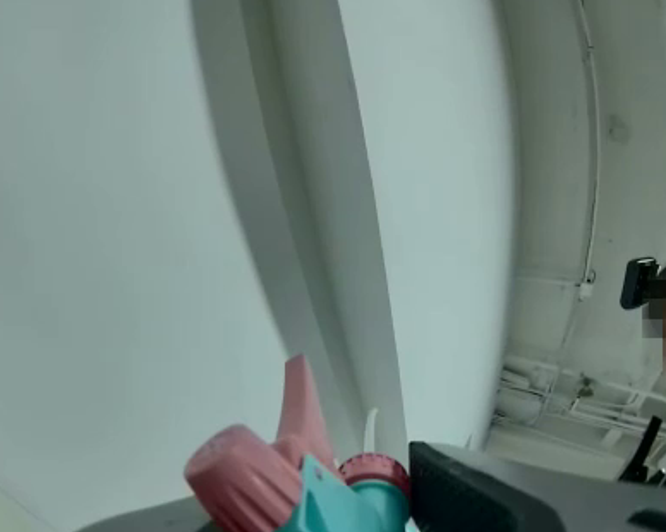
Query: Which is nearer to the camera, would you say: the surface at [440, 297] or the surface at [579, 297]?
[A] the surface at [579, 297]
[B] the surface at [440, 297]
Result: [B]
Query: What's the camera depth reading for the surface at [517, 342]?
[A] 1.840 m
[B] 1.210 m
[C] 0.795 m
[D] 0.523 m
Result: [A]
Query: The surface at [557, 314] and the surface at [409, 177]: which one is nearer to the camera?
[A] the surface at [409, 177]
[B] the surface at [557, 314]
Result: [A]
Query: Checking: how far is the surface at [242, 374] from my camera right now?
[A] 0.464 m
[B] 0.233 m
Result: [A]
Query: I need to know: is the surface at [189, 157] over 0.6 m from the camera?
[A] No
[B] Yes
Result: [A]
